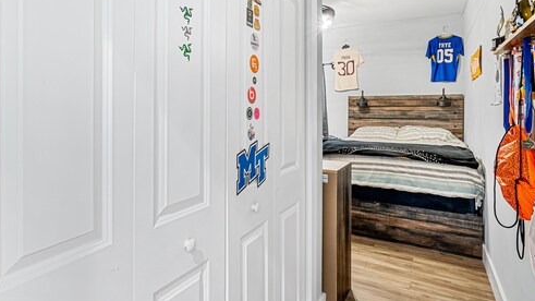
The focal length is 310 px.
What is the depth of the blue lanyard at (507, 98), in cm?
166.1
